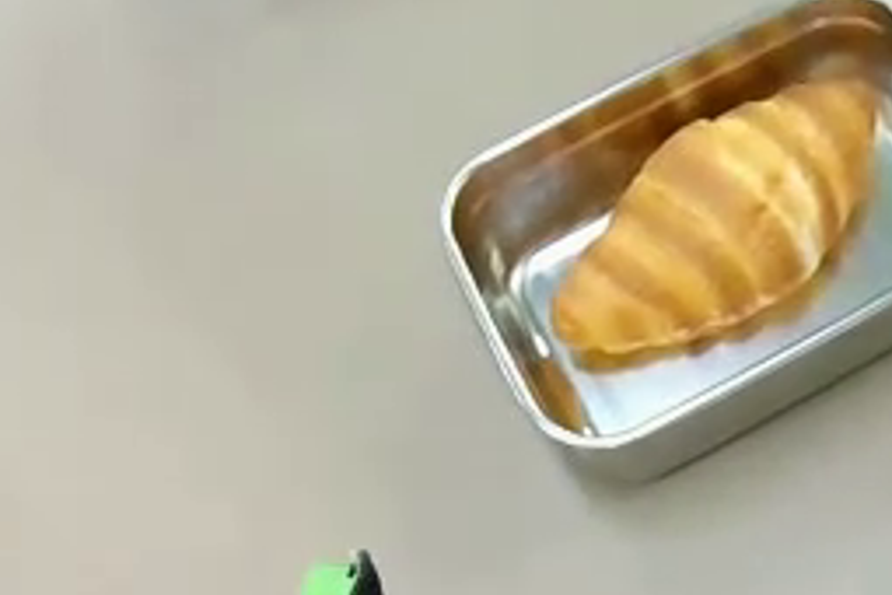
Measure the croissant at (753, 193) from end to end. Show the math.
True span ~ 14.3 cm
Endpoints: (591, 356), (863, 84)
Span in pixels = sqrt((863 - 591)**2 + (356 - 84)**2) = 385 px
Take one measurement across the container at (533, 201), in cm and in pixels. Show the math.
True span ~ 12.9 cm
Endpoints: (662, 64), (828, 384)
Span in pixels = sqrt((828 - 662)**2 + (384 - 64)**2) = 360 px
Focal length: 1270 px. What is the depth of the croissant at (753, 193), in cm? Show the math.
Depth = focal length * true span / span in pixels = 1270 * 14.3 / 385 = 47.2 cm
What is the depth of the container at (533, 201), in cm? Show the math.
Depth = focal length * true span / span in pixels = 1270 * 12.9 / 360 = 45.5 cm
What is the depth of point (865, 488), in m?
0.411
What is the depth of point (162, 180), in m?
0.551
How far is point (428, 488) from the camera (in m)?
0.442
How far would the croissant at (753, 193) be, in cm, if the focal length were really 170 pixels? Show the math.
Depth = focal length * true span / span in pixels = 170 * 14.3 / 385 = 6.3 cm
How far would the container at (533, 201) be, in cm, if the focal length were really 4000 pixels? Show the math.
Depth = focal length * true span / span in pixels = 4000 * 12.9 / 360 = 143.3 cm
